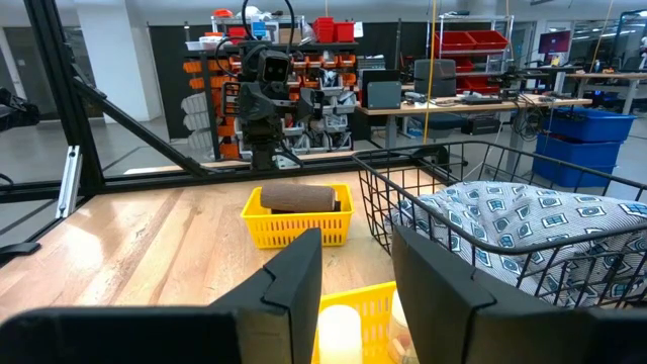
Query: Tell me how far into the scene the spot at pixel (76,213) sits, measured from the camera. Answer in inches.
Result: It's 24 in away.
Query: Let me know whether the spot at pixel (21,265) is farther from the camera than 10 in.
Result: Yes
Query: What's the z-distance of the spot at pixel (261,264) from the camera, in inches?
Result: I'd say 17 in.
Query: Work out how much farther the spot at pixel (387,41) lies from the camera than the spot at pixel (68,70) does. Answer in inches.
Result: The spot at pixel (387,41) is 130 in farther back.
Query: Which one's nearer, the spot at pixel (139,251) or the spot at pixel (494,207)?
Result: Should be the spot at pixel (494,207).
